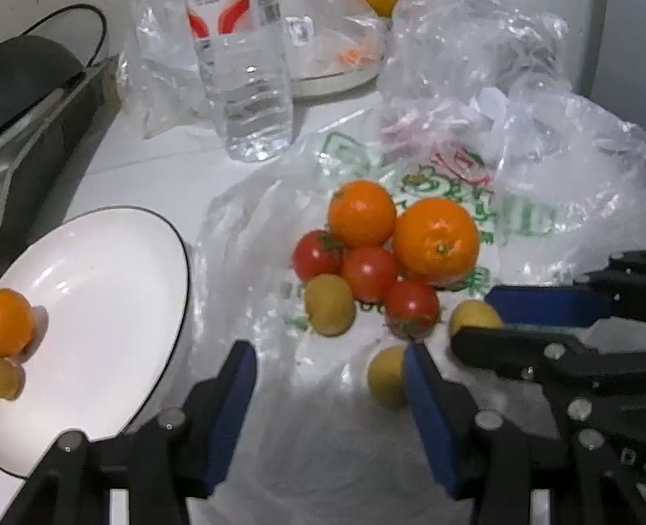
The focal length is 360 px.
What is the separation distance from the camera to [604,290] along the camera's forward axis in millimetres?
116

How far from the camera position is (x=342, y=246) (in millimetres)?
180

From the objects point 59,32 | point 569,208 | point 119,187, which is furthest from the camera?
point 59,32

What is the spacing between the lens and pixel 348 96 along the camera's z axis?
358mm

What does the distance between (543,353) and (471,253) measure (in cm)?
7.0

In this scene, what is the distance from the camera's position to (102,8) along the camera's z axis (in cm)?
38.7

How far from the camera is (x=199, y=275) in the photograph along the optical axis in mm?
140

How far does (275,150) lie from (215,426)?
246 mm

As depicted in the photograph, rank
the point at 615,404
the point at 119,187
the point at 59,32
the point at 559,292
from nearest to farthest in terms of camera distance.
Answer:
the point at 615,404, the point at 559,292, the point at 119,187, the point at 59,32

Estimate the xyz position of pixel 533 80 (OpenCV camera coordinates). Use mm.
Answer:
(152, -132, 203)

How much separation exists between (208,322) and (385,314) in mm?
78

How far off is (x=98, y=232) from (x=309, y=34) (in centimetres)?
27.1

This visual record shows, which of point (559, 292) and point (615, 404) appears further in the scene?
point (559, 292)

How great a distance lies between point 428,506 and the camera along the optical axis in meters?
0.111

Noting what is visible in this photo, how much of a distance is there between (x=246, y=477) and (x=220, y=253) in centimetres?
9.5

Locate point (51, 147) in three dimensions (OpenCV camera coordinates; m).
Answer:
(-0.289, -0.122, 0.287)

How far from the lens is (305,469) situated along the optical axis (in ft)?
0.416

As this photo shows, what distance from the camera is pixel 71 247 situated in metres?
0.207

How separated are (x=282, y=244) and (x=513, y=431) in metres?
0.153

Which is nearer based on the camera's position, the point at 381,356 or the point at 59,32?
the point at 381,356

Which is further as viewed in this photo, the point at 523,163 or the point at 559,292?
the point at 523,163

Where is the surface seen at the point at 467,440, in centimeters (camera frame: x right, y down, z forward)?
(3.3, 4.1, 7.0)

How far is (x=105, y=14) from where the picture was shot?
0.396 m
